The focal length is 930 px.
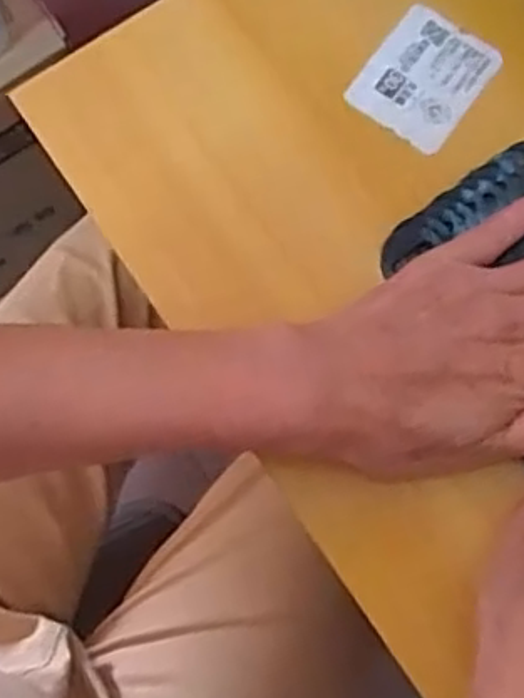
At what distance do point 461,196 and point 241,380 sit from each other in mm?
127

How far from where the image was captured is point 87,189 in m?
0.415

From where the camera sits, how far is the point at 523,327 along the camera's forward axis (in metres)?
0.351

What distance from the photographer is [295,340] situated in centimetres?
34.9

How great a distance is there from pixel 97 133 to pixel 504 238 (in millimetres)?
185

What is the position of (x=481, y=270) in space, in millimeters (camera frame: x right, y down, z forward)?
(88, -31, 364)

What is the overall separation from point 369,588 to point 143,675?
6.98 inches

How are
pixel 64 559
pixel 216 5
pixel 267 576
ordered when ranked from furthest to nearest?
pixel 64 559
pixel 267 576
pixel 216 5

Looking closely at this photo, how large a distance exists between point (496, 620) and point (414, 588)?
0.134 ft

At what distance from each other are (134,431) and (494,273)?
0.493ft

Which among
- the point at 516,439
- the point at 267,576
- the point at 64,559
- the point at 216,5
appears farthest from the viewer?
the point at 64,559

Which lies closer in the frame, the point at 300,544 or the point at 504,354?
the point at 504,354

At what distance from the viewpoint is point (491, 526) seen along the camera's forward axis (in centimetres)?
36.5

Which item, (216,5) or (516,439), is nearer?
(516,439)

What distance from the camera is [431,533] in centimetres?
37.3

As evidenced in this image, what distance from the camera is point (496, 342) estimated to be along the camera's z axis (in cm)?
34.9

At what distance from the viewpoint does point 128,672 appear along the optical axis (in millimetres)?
501

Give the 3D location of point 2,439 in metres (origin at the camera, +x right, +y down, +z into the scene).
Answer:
(-0.084, 0.029, 0.325)

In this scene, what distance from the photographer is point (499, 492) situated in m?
0.372

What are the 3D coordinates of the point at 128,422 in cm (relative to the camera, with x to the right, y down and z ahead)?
(-4.4, 2.4, 32.8)

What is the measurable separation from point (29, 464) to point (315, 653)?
21.1 cm

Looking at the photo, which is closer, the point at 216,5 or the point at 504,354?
the point at 504,354

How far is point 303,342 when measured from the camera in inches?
13.72
